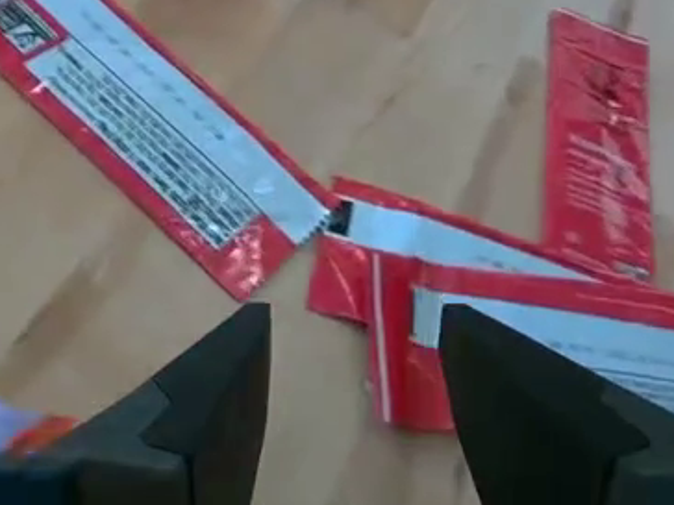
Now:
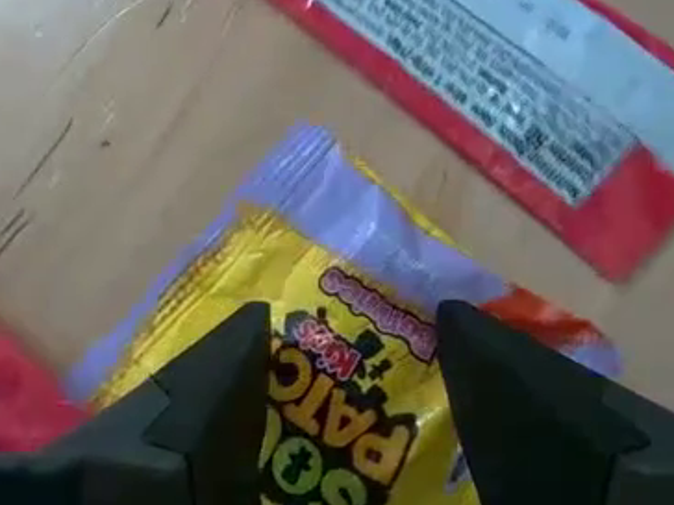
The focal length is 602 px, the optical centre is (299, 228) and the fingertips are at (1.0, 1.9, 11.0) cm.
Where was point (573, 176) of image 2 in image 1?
[218, 230]
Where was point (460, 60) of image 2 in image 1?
[149, 144]
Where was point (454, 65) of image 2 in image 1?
[144, 147]
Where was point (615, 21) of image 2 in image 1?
[253, 133]
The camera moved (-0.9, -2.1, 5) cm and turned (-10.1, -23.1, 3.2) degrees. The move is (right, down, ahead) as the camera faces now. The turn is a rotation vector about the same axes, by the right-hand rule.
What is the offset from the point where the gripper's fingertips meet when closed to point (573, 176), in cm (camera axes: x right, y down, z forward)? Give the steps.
Same point in image 1: (218, 230)
Lens distortion: small
Corrected for the turn = (218, 230) rotated by (10.1, 23.1, -3.2) degrees = (464, 118)
Shift in x = 464 - 573 = -109 px
Pixels from centre = 464 - 299 = 165 px
Depth = (focal length × move right - pixels from centre × move ahead) / shift = (602 × (-0.9) - 165 × 5) / (-109) = (-541.8 - 825) / (-109) = -1366.8 / (-109) = 12.5 cm
Right of the camera = (x - centre x) × depth / focal length = (573 - 299) × 12.5 / 602 = 5.7 cm
Down from the camera = (y - centre y) × depth / focal length = (176 - 228) × 12.5 / 602 = -1.1 cm
From the fingertips = (right, down, depth) - fingertips = (5.7, -1.1, 12.5) - (1.0, 1.9, 11.0) = (4.7, -3.0, 1.5) cm
Would closing now pinch that exact spot? no
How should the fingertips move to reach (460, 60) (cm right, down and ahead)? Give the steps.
Same point in image 1: (149, 144)
Lens distortion: small
Corrected for the turn = (149, 144) rotated by (10.1, 23.1, -3.2) degrees = (387, 35)
Shift in x = 387 - 460 = -73 px
Pixels from centre = 387 - 299 = 88 px
Depth = (focal length × move right - pixels from centre × move ahead) / shift = (602 × (-0.9) - 88 × 5) / (-73) = (-541.8 - 440) / (-73) = -981.8 / (-73) = 13.4 cm
Right of the camera = (x - centre x) × depth / focal length = (460 - 299) × 13.4 / 602 = 3.6 cm
Down from the camera = (y - centre y) × depth / focal length = (60 - 228) × 13.4 / 602 = -3.7 cm
From the fingertips = (right, down, depth) - fingertips = (3.6, -3.7, 13.4) - (1.0, 1.9, 11.0) = (2.6, -5.6, 2.4) cm
Would closing now pinch that exact spot? no
